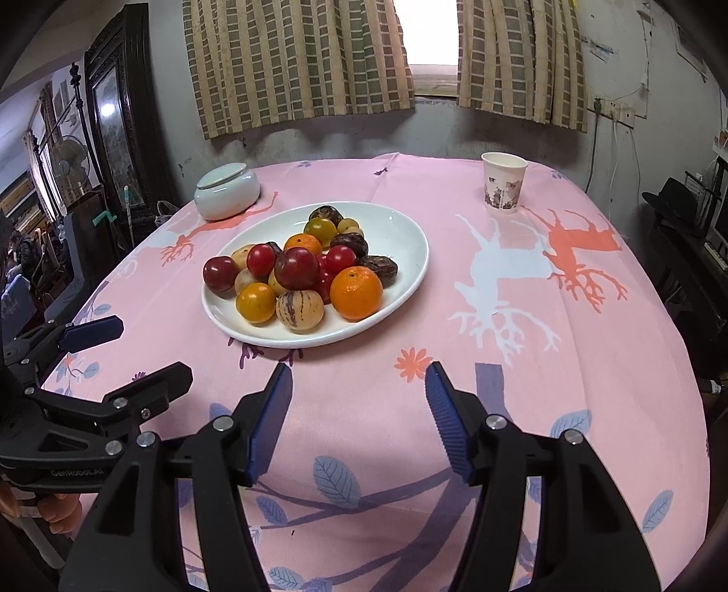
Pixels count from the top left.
Say the depth of point (563, 202). Tell me briefly.
Point (563, 202) has a depth from the camera of 38.8 cm.
depth of point (418, 158)
Tell me briefly.
The distance from the camera to point (418, 158) is 57.3 cm.
From this vantage point, how far off is the curtains seen at (296, 59)? Tell me briefly.
Along the camera's viewing axis, the curtains seen at (296, 59) is 68.8 cm out.
